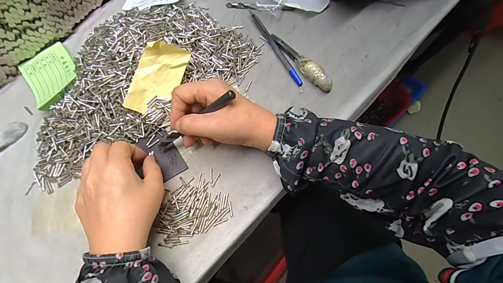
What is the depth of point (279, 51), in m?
0.315
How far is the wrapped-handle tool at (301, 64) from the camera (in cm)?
30.5
